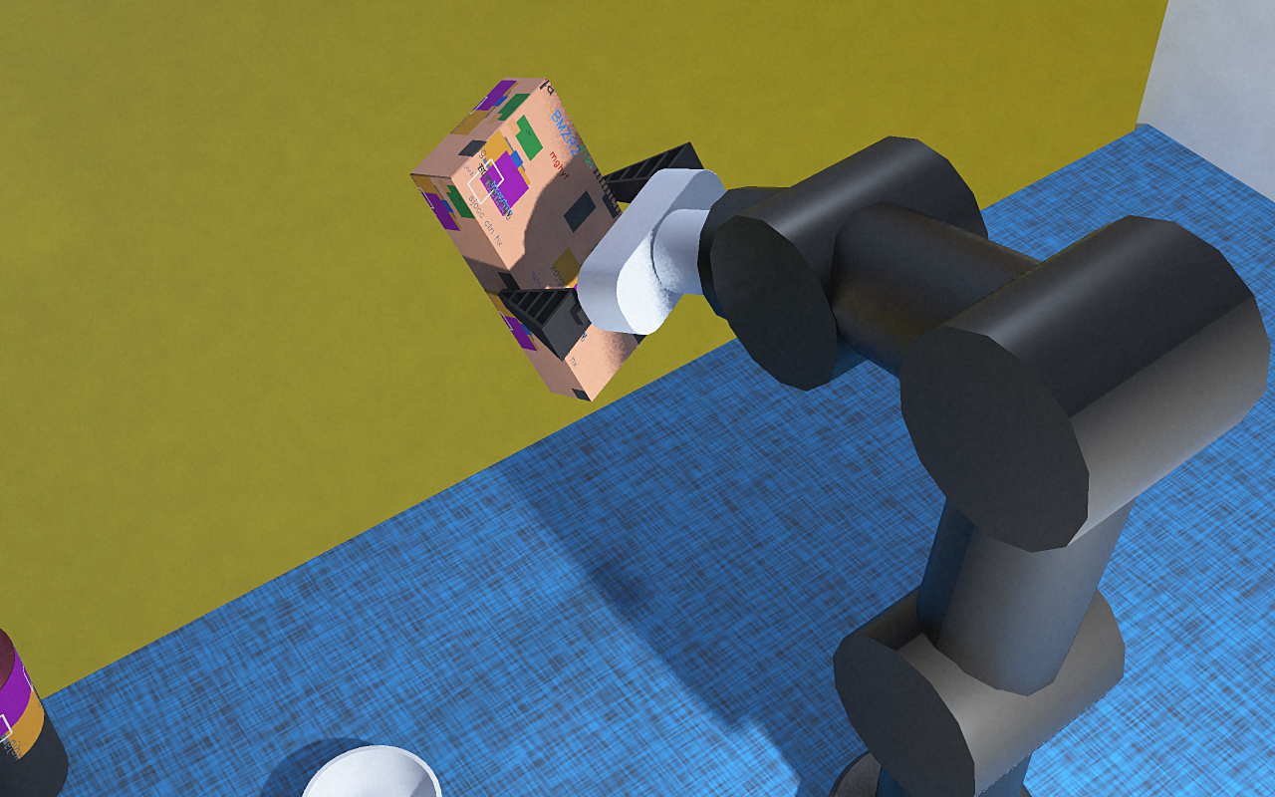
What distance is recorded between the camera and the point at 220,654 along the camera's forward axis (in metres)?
1.024

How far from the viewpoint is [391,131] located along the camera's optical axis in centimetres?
259.5

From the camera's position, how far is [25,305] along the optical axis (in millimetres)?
2305

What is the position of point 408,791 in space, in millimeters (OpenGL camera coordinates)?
(-137, -235, -946)

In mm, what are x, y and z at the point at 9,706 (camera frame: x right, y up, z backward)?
(-349, -171, -879)

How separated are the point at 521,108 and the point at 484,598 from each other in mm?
338

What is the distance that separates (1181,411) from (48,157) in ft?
7.588

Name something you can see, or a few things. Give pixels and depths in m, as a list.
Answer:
- box [528, 217]: 0.914 m

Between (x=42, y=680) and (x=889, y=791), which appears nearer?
(x=889, y=791)

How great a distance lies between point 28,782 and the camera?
92.0 centimetres

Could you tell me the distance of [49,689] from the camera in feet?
6.037

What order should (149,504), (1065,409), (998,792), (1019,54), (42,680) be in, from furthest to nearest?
(1019,54)
(149,504)
(42,680)
(998,792)
(1065,409)

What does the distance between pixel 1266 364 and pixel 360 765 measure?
22.89 inches

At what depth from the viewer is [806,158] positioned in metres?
2.535

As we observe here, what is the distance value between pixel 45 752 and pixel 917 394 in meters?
0.586

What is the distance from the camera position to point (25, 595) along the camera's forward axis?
1936 mm

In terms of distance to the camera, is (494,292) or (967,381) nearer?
(967,381)

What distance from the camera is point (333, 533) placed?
200.1 centimetres
